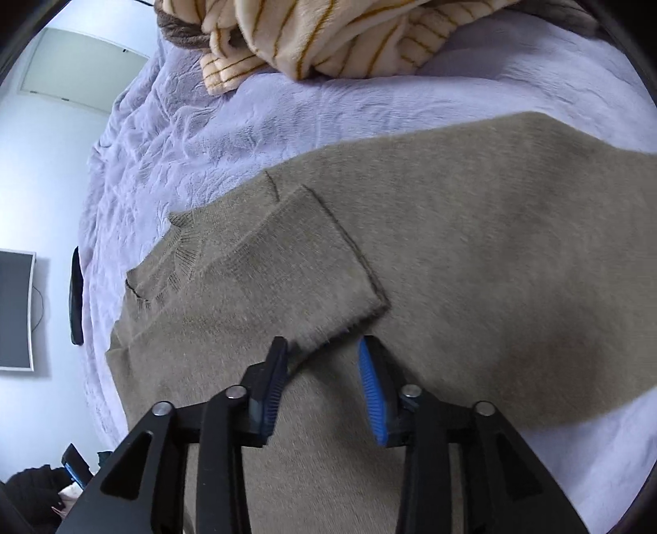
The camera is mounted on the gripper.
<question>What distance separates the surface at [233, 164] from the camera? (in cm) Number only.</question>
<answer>18.1</answer>
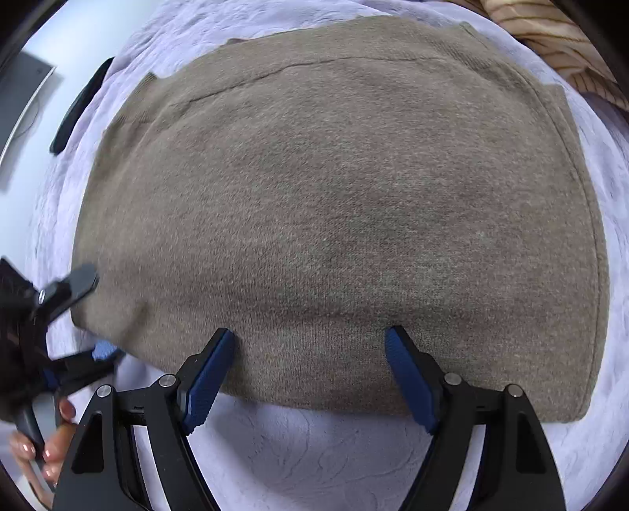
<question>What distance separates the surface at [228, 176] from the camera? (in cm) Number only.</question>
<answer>11.0</answer>
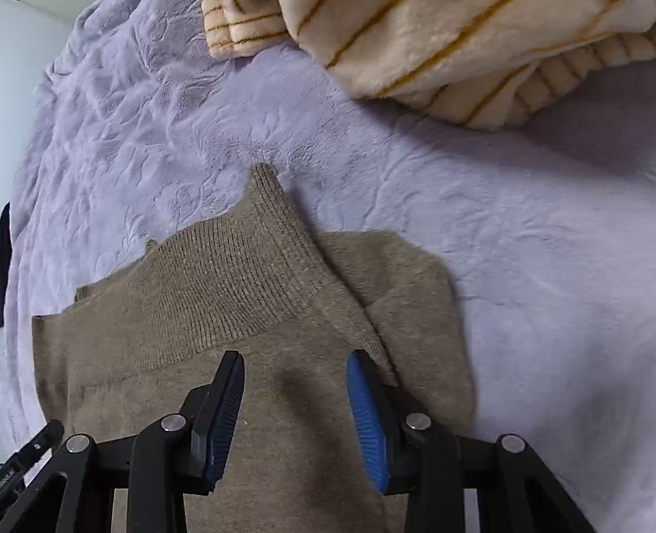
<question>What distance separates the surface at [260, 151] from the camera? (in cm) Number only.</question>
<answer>17.3</answer>
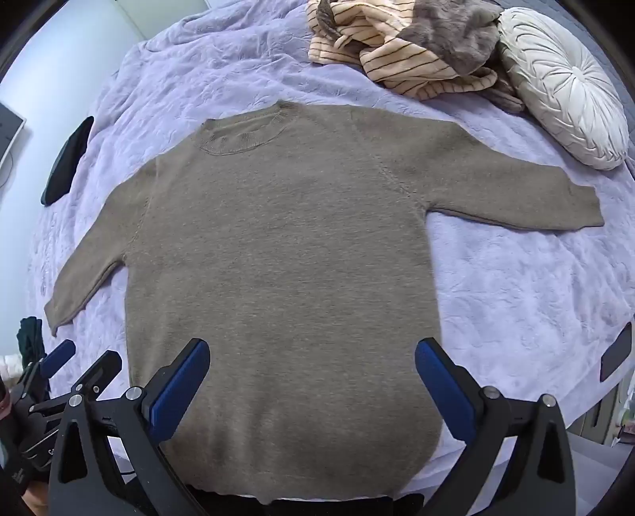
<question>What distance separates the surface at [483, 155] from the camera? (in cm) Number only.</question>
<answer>21.9</answer>
